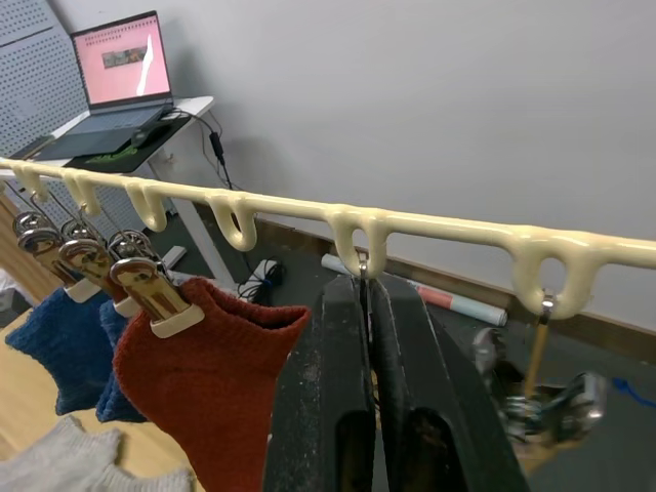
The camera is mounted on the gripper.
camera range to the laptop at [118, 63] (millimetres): 1152
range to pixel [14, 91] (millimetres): 1310
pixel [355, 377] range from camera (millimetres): 63
